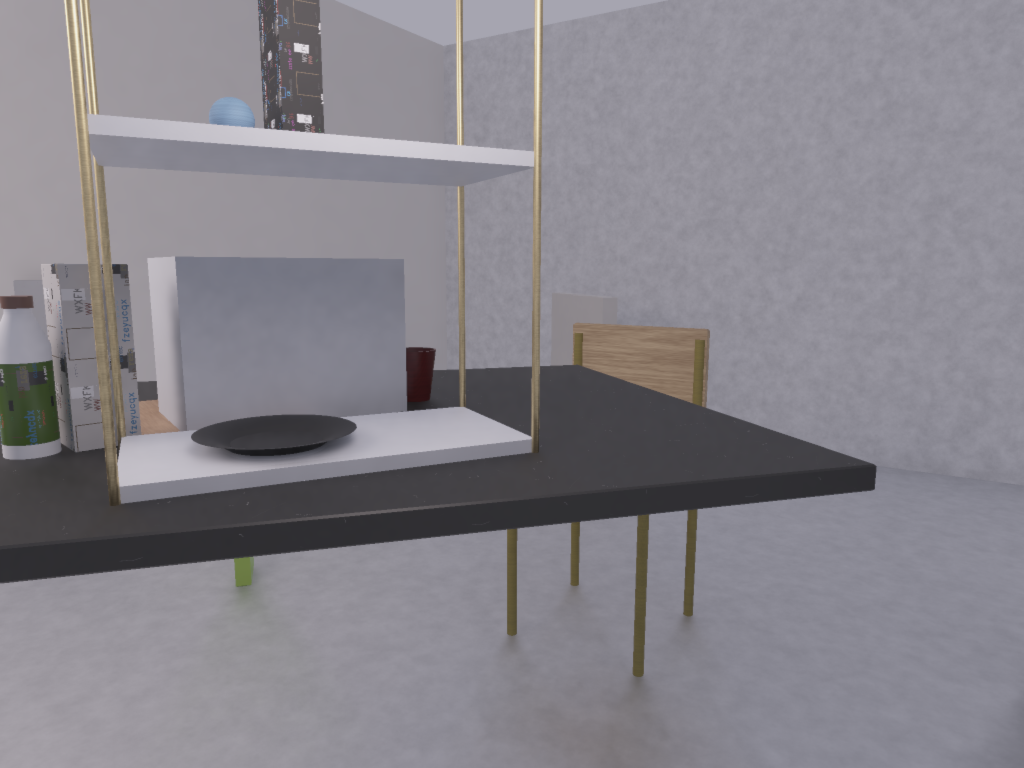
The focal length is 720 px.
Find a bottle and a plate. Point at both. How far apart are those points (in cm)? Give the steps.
Bottle: pixel (26, 384), depth ~ 77.7 cm
Plate: pixel (274, 434), depth ~ 82.0 cm
Gap in the image plane ~ 26.0 cm
Depth gap = 82.0 - 77.7 = 4.3 cm
Straight-line distance = sqrt(gap in the image plane**2 + depth gap**2) = sqrt(26.0**2 + 4.3**2) = 26.4 cm
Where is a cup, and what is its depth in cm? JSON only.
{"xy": [419, 373], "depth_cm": 111.6}
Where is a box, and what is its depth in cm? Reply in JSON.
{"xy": [81, 353], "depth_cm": 80.5}
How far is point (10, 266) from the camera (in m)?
2.80
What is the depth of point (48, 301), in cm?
82.4
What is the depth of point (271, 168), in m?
0.79
